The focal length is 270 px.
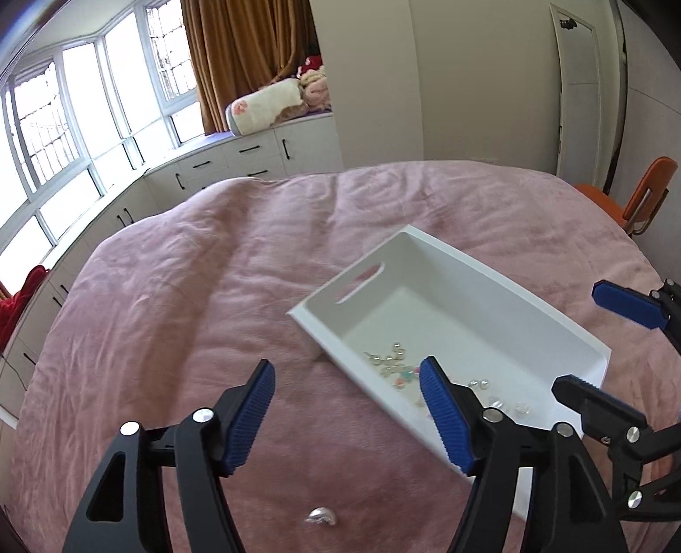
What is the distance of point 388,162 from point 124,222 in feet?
5.392

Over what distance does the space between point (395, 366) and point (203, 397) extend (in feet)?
0.780

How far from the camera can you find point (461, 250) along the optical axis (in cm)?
41.1

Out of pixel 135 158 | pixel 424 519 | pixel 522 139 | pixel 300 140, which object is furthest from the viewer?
pixel 135 158

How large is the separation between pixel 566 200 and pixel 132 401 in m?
0.937

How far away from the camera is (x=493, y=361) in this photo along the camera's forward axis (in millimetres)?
279

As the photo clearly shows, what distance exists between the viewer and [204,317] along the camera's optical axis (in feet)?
1.227

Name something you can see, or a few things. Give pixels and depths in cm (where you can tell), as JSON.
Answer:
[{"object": "orange chair", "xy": [644, 194]}, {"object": "pink blanket", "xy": [188, 299], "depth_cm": 38.6}]

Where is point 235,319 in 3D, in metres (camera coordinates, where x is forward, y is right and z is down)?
(0.357, -0.148, 0.059)

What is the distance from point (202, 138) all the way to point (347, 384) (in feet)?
7.261

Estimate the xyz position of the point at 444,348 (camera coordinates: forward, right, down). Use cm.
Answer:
(30.7, 12.8, 8.7)

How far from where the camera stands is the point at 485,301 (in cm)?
27.1

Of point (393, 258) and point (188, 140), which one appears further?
point (188, 140)

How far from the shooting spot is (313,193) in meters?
0.625

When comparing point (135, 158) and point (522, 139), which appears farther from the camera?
point (135, 158)

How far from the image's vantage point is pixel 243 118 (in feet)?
4.084

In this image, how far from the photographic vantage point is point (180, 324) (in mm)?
352

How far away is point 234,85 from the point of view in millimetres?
1464
